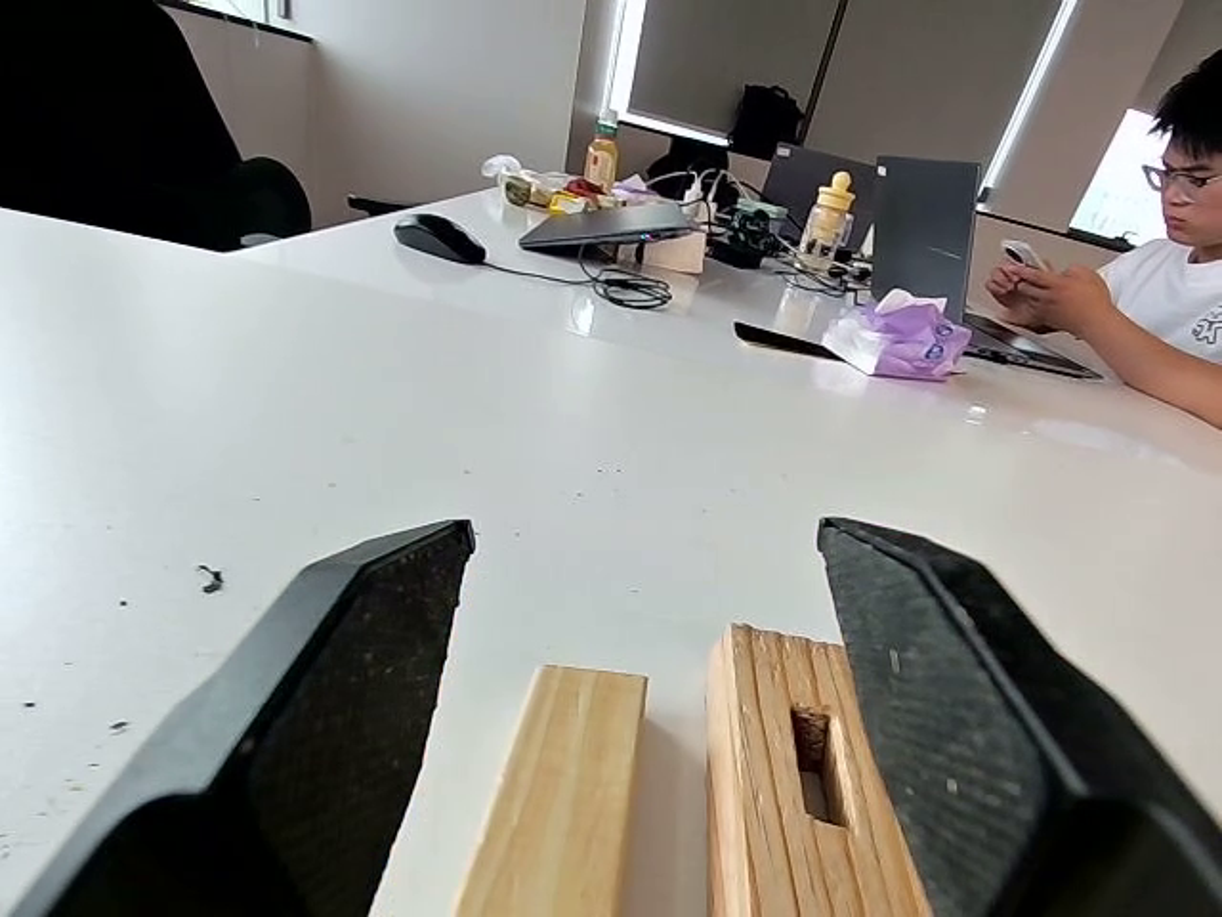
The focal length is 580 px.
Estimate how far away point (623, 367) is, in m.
0.427
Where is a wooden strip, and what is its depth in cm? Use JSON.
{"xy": [554, 849], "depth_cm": 12.2}
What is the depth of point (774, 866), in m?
0.123
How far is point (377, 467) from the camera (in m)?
0.254
